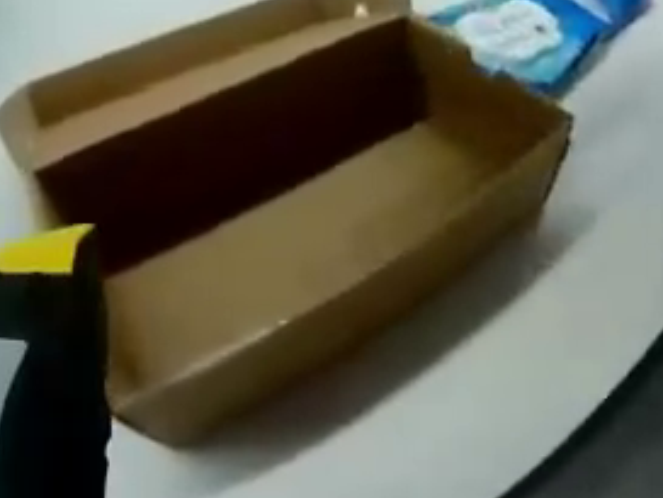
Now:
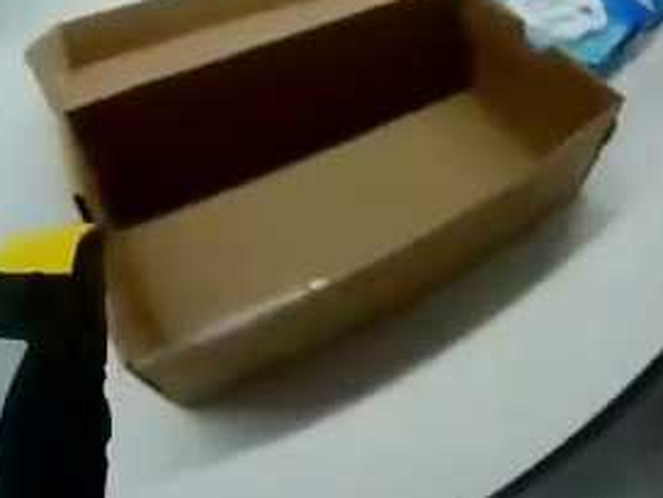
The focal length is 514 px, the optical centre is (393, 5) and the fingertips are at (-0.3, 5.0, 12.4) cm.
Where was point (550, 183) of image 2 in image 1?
[502, 209]
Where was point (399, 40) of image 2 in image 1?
[352, 76]
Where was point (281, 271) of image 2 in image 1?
[253, 309]
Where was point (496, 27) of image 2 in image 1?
[444, 57]
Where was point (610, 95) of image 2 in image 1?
[560, 115]
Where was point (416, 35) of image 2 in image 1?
[368, 70]
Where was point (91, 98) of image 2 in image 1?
[58, 156]
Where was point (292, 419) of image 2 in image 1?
[275, 452]
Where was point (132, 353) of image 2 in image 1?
[115, 393]
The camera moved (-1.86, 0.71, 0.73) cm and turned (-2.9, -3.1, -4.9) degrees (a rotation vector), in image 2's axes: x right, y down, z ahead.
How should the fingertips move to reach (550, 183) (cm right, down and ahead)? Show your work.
Same point in image 1: (502, 209)
Lens distortion: too large to triangulate
Estimated depth: about 27.3 cm
Right of the camera: about 9.0 cm
Down from the camera: about 10.2 cm
From the fingertips = (right, down, depth) - fingertips = (9.0, 10.2, 27.3) - (-0.3, 5.0, 12.4) = (9.3, 5.2, 14.9) cm
Would the fingertips close on that exact spot? no
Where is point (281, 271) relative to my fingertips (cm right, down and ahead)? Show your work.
Same point in image 1: (253, 309)
Lens distortion: too large to triangulate
Estimated depth: about 26.7 cm
Right of the camera: about -6.5 cm
Down from the camera: about 15.5 cm
From the fingertips = (right, down, depth) - fingertips = (-6.5, 15.5, 26.7) - (-0.3, 5.0, 12.4) = (-6.2, 10.5, 14.3) cm
Would the fingertips close on that exact spot? no
